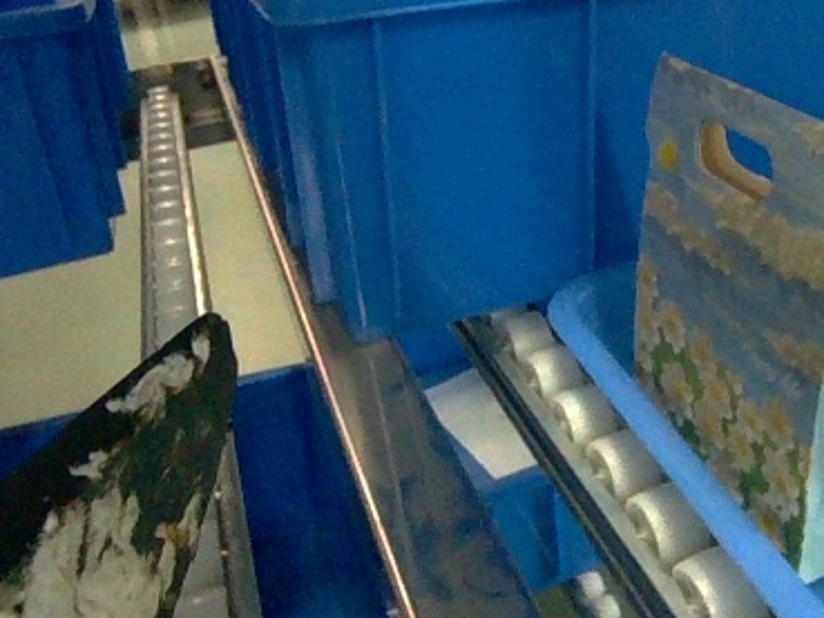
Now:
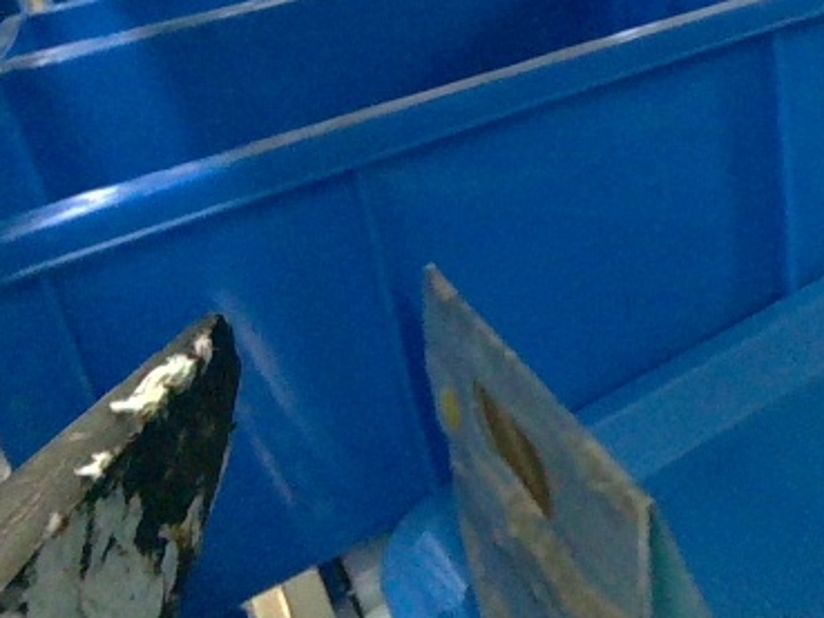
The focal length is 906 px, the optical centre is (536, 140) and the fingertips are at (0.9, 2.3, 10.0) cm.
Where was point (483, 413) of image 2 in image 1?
[701, 150]
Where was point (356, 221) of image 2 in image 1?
[580, 37]
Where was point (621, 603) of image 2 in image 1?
out of view
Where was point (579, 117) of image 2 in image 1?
out of view
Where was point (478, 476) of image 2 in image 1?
[691, 194]
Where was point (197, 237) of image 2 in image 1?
[474, 20]
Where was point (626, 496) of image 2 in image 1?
out of view
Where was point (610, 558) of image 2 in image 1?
out of view
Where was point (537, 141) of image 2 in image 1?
[718, 7]
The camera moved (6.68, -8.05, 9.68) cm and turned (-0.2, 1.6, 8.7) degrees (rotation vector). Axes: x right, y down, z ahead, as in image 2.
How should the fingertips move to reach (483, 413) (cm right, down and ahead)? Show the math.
In image 1: (701, 150)
Lens distortion: small
Corrected for the turn = (701, 150) rotated by (0.2, -1.6, -8.7) degrees = (674, 124)
Disparity in y = 124 - 413 = -289 px
Pixels from centre = 124 - 140 = -16 px
Depth = (focal length * move down - pixels from centre * move ahead) / disparity = (906 * (-8.05) - (-16) * 9.68) / (-289) = (-7293.3 - (-154.88)) / (-289) = -7138.42 / (-289) = 24.7 cm
Right of the camera = (x - centre x) * depth / focal length = (483 - 536) * 24.7 / 906 = -1.4 cm
Down from the camera = (y - centre y) * depth / focal length = (413 - 140) * 24.7 / 906 = 7.4 cm
From the fingertips = (right, down, depth) - fingertips = (-1.4, 7.4, 24.7) - (0.9, 2.3, 10.0) = (-2.3, 5.1, 14.7) cm
Between the fingers? no
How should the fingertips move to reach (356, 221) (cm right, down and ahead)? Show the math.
In image 1: (580, 37)
Lens distortion: small
Corrected for the turn = (580, 37) rotated by (0.2, -1.6, -8.7) degrees = (538, 30)
Disparity in y = 30 - 221 = -191 px
Pixels from centre = 30 - 140 = -110 px
Depth = (focal length * move down - pixels from centre * move ahead) / disparity = (906 * (-8.05) - (-110) * 9.68) / (-191) = (-7293.3 - (-1064.8)) / (-191) = -6228.5 / (-191) = 32.6 cm
Right of the camera = (x - centre x) * depth / focal length = (356 - 536) * 32.6 / 906 = -6.5 cm
Down from the camera = (y - centre y) * depth / focal length = (221 - 140) * 32.6 / 906 = 2.9 cm
From the fingertips = (right, down, depth) - fingertips = (-6.5, 2.9, 32.6) - (0.9, 2.3, 10.0) = (-7.4, 0.6, 22.6) cm
Between the fingers? no
